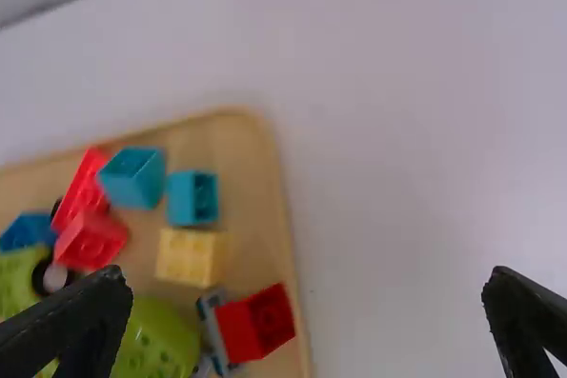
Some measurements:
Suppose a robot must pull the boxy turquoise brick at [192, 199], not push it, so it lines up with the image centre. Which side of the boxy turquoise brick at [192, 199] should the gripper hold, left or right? Right
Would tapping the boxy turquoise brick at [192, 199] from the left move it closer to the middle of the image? Yes
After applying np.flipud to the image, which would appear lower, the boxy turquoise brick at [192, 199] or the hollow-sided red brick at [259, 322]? The boxy turquoise brick
